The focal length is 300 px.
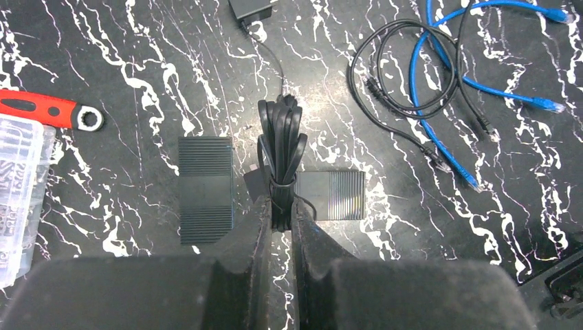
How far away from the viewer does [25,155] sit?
0.346m

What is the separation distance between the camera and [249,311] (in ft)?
0.183

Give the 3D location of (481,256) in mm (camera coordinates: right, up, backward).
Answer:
(297, -135, -446)

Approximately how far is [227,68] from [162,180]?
174 millimetres

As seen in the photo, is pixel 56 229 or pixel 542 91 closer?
pixel 56 229

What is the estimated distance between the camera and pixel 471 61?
0.432 m

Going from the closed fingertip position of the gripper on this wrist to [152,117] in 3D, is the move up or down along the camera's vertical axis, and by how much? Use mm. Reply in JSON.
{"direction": "up", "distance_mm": 84}

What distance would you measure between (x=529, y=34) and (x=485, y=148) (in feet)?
0.600

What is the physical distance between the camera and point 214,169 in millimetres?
377

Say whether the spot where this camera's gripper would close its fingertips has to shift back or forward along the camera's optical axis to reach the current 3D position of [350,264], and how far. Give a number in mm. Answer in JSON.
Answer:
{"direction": "back", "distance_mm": 116}

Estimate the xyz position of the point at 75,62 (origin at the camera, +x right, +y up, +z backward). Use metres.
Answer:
(-0.273, 0.136, -0.380)

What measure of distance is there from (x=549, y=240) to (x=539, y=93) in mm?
229

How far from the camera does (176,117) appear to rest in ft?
1.297

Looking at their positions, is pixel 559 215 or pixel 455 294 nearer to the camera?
pixel 455 294

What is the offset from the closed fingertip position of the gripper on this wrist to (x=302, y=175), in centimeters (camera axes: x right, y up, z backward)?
(2.4, 0.8, -23.9)

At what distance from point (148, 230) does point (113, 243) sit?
1.89 inches

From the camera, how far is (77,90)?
382mm

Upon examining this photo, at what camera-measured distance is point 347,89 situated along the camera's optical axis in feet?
1.366

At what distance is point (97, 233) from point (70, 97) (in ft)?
0.595

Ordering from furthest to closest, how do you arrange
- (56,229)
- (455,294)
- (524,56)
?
(524,56), (56,229), (455,294)

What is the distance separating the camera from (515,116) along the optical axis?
44.2 cm

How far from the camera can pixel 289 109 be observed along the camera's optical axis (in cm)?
12.1

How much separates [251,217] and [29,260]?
0.431m

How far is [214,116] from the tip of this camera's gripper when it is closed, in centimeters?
28.1

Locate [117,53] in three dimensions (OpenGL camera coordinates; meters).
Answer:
(-0.220, 0.149, -0.385)

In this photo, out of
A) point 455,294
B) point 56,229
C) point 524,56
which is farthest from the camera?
point 524,56

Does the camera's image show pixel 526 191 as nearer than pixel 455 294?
No
